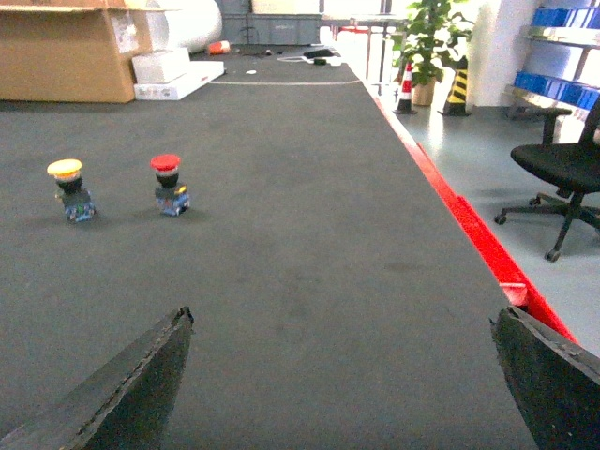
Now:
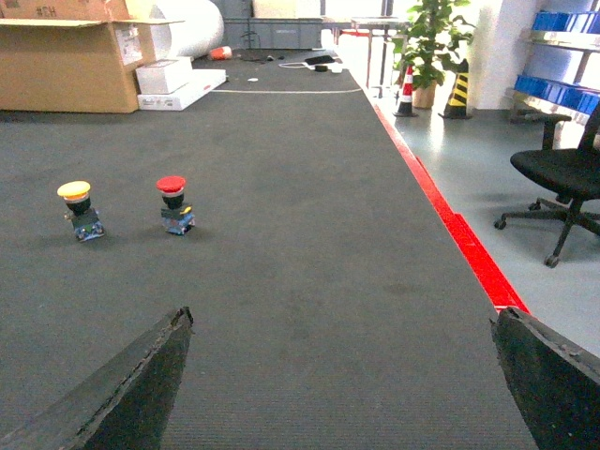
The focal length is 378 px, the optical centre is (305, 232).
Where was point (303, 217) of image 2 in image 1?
[301, 199]
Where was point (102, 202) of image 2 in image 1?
[95, 186]
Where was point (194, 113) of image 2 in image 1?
[191, 103]
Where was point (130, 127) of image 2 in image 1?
[126, 116]
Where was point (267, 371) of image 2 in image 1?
[264, 347]
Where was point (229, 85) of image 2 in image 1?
[227, 77]
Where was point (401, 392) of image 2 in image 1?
[404, 367]
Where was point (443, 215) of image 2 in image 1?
[445, 197]
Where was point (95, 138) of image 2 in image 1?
[90, 126]
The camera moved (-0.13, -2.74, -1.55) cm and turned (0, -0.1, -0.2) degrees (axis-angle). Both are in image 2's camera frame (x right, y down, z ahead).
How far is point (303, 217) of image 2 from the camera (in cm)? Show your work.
In image 1: (301, 199)
Lens distortion: small
Without the rotation = (301, 199) rotated by (0, 0.1, 0.2) degrees = (302, 199)
Parallax in y = 199 − 217 = -18 px
Pixels from centre = 199 − 232 = -33 px
Depth = (focal length × move down − pixels from centre × move ahead) / parallax = (378 × (-2.74) − (-33) × (-1.55)) / (-18) = (-1035.72 − 51.15) / (-18) = -1086.87 / (-18) = 60.4 cm
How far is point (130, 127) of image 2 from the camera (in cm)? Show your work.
In image 1: (126, 116)
Lens distortion: small
Without the rotation = (126, 116) rotated by (0, 0.1, 0.2) degrees = (127, 115)
Parallax in y = 115 − 127 = -12 px
Pixels from centre = 115 − 232 = -117 px
Depth = (focal length × move down − pixels from centre × move ahead) / parallax = (378 × (-2.74) − (-117) × (-1.55)) / (-12) = (-1035.72 − 181.35) / (-12) = -1217.07 / (-12) = 101.4 cm
